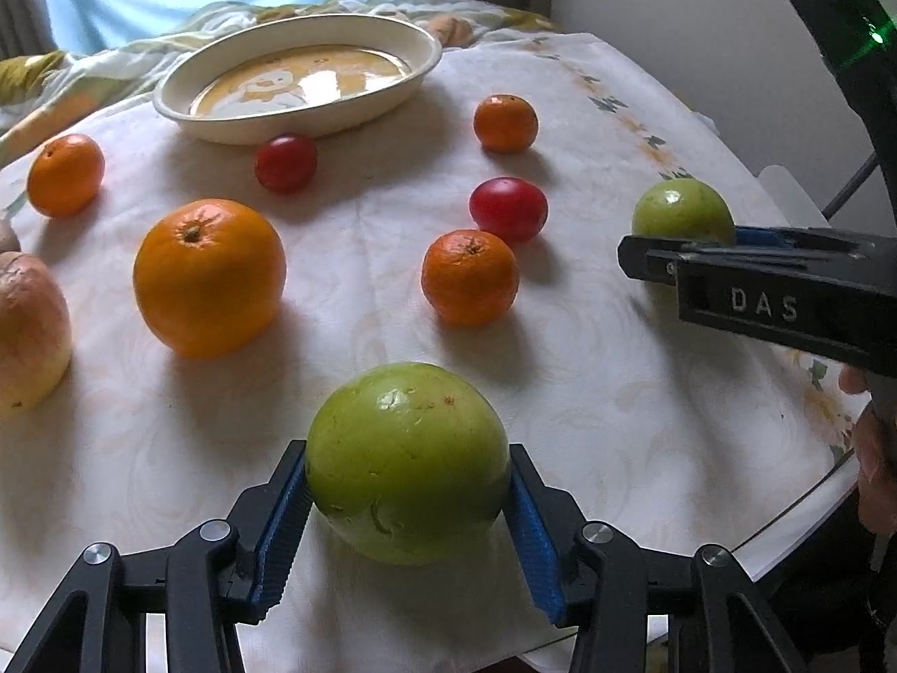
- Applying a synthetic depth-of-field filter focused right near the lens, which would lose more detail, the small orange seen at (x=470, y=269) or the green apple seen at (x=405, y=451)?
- the small orange
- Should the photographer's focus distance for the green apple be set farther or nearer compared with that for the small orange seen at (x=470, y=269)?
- nearer
